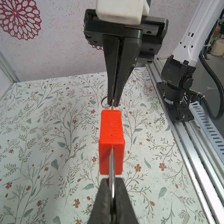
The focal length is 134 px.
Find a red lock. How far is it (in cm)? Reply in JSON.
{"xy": [112, 139], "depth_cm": 10.4}
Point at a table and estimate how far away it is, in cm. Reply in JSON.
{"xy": [14, 155], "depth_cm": 42.4}
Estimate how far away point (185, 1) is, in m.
0.578
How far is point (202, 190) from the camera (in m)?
0.310
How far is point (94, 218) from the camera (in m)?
0.060
